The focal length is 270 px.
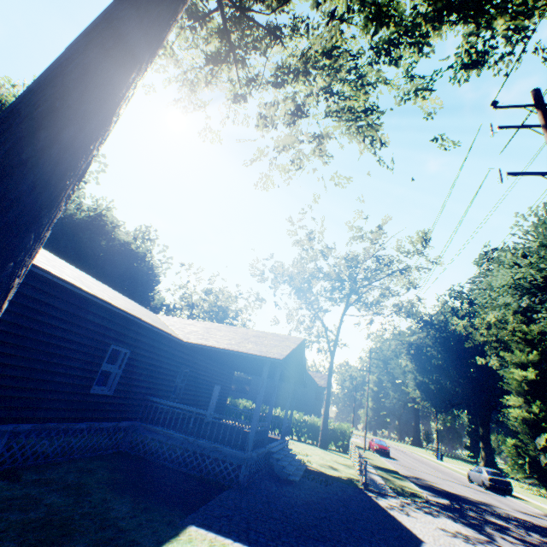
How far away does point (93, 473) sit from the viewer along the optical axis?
315 inches

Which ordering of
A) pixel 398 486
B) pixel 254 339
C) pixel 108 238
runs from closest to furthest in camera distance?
pixel 254 339 < pixel 398 486 < pixel 108 238

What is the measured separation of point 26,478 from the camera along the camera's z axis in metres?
6.76

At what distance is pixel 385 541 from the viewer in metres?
7.94

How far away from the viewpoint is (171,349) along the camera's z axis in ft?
42.8

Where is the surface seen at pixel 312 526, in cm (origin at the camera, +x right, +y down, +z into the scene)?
(111, 724, 784)

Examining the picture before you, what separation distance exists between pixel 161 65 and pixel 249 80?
8358mm

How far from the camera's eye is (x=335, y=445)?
27547 millimetres

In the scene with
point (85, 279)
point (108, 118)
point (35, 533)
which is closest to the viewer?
point (108, 118)

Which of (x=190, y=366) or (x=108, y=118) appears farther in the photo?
(x=190, y=366)

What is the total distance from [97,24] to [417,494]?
69.6 ft

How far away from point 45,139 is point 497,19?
9.31m

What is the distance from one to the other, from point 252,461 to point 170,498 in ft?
12.7

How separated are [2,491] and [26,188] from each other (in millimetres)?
7848

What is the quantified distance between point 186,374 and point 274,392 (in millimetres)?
5027

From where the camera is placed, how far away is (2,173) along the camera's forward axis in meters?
1.83

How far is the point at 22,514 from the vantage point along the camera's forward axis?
208 inches

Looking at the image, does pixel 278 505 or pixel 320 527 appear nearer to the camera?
pixel 320 527

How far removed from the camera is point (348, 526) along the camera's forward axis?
27.5ft

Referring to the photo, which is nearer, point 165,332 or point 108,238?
point 165,332

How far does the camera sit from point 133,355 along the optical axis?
35.1 ft

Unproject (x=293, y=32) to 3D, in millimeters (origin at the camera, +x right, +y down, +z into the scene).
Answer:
(776, -9325, 10562)

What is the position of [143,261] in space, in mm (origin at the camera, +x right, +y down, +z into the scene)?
(-21118, -2008, 44312)
